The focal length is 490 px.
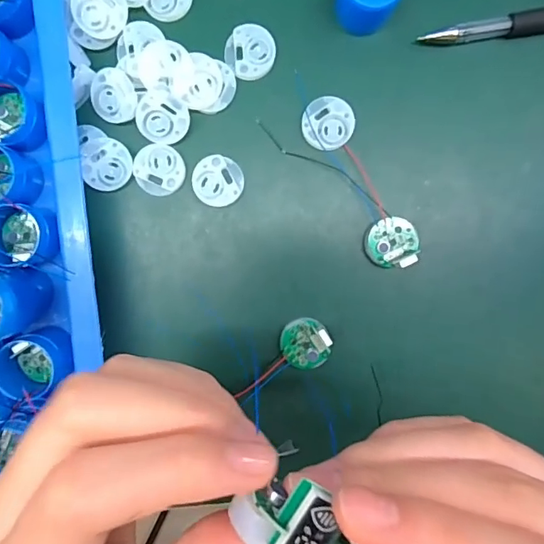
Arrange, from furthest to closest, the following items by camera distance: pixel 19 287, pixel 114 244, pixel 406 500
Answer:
1. pixel 114 244
2. pixel 19 287
3. pixel 406 500

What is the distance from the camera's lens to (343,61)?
25.2cm

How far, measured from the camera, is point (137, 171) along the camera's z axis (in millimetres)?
249

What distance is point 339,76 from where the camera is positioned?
0.252 meters

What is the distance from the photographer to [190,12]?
9.80 inches

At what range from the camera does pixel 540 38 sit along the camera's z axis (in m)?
0.253

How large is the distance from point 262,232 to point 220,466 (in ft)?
0.546

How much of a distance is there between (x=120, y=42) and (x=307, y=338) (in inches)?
6.94

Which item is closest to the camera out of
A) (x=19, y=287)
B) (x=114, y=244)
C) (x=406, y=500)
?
(x=406, y=500)

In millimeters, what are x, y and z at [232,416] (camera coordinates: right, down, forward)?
(-10, 36, 123)

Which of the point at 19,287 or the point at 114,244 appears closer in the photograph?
the point at 19,287

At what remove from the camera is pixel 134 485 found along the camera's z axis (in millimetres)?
101

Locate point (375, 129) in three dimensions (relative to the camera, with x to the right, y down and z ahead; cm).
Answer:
(5.3, -7.4, 25.4)

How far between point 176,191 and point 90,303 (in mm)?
71

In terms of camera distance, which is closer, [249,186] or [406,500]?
[406,500]

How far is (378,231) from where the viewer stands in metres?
0.250

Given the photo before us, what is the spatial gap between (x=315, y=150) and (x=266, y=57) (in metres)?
0.053

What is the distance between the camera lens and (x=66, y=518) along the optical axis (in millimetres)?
97

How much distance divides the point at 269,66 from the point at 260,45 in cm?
1.1

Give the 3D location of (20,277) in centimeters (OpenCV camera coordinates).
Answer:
(-12.2, 0.2, 23.3)

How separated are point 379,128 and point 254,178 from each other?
6.9cm

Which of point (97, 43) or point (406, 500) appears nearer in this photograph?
point (406, 500)

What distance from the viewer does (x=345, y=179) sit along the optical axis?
25.3 cm
